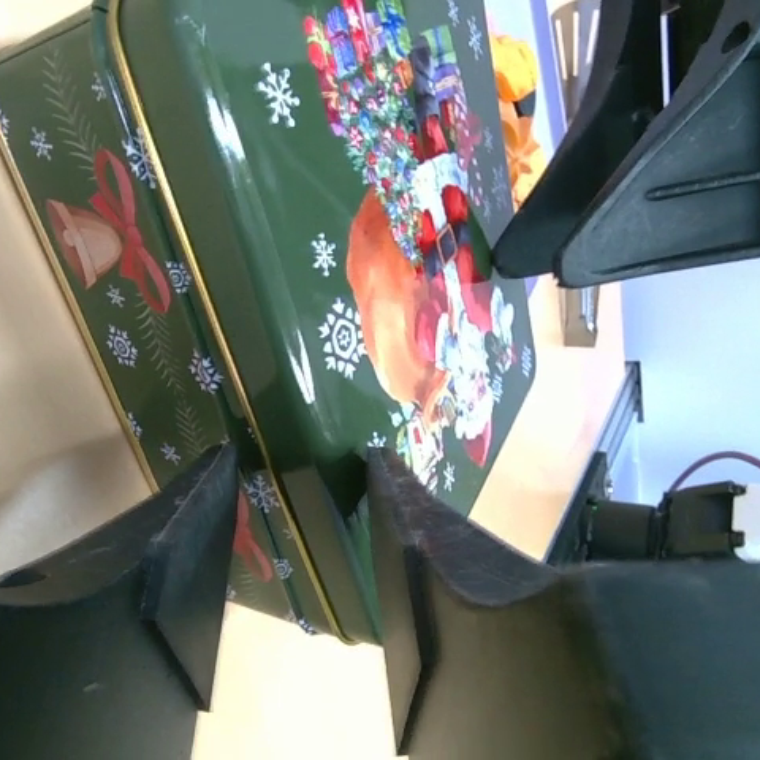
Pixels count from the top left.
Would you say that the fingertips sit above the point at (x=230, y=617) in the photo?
Yes.
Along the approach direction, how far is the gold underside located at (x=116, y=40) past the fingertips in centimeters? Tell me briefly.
The gold underside located at (x=116, y=40): 4.1 cm.
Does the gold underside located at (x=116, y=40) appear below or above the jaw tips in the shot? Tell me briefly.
In the shot, the gold underside located at (x=116, y=40) is above the jaw tips.
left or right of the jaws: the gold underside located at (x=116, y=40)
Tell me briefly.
Left, that's it.
